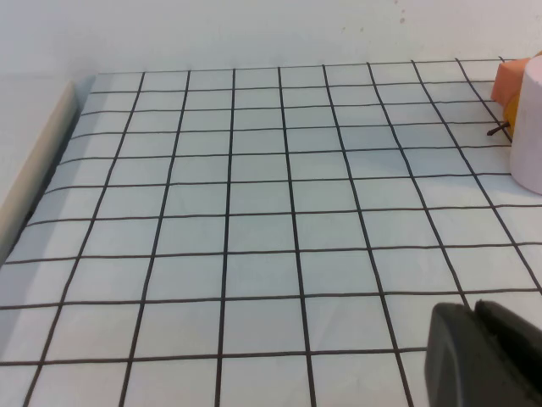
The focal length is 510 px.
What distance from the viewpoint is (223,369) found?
0.290 metres

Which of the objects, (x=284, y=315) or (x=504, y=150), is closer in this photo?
(x=284, y=315)

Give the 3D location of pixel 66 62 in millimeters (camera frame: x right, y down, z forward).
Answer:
(-227, -161, 573)

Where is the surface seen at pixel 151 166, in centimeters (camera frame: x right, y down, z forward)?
(-10.5, -3.6, 44.3)

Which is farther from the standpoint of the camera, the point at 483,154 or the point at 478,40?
the point at 478,40

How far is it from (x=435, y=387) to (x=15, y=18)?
0.574 m

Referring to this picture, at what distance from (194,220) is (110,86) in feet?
0.817

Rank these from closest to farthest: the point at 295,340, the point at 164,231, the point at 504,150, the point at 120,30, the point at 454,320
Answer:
the point at 454,320
the point at 295,340
the point at 164,231
the point at 504,150
the point at 120,30

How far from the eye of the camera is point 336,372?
0.941 ft

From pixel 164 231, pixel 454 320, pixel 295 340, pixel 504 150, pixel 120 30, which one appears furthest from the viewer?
pixel 120 30

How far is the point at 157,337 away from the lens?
30.7 centimetres

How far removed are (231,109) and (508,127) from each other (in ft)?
0.864

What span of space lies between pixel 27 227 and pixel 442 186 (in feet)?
1.052

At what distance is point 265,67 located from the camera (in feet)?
1.940

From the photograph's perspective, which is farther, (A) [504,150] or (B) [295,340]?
(A) [504,150]

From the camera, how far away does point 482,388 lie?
75 mm

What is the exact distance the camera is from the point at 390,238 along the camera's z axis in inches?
14.54

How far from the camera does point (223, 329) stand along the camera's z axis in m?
0.310

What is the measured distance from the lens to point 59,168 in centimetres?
44.2

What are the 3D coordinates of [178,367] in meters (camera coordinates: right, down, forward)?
(-0.053, 0.089, 0.291)

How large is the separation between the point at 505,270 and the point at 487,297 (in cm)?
3.0

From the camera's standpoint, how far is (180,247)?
36.6 centimetres

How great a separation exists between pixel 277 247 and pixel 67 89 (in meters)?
0.312
